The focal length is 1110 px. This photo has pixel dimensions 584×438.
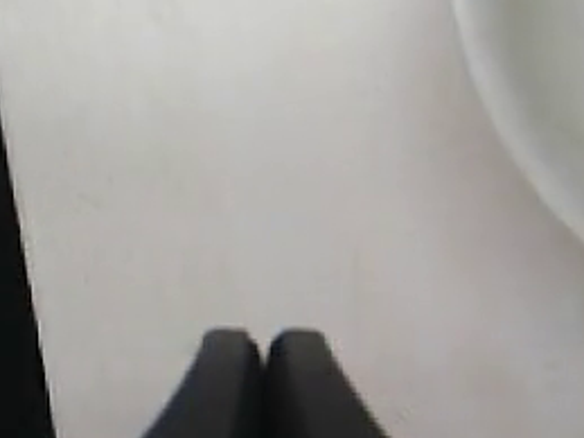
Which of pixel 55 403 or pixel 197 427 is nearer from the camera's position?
pixel 197 427

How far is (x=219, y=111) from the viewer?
25.9cm

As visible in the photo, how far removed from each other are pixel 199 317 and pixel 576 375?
86 millimetres

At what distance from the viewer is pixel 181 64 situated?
0.259 m

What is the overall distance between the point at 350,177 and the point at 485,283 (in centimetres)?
3.9

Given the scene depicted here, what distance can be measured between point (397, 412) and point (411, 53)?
0.082 meters

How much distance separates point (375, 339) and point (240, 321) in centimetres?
3.1

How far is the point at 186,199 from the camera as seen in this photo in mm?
260

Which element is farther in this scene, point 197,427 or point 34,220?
point 34,220

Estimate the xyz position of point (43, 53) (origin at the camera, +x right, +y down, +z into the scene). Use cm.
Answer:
(-5.9, -4.0, 26.1)

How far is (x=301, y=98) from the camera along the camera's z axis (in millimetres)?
258

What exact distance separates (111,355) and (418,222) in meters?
0.078

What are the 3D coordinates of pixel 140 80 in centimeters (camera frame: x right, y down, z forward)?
(-3.6, -3.3, 26.0)

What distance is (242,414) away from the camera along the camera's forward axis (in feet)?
0.328

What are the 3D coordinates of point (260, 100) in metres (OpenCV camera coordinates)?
(-0.007, -0.028, 0.258)

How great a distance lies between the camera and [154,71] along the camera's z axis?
0.259 metres

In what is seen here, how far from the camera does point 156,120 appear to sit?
260 millimetres

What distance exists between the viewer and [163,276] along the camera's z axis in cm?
26.1

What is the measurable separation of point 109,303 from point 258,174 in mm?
46

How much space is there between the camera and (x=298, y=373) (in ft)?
0.361
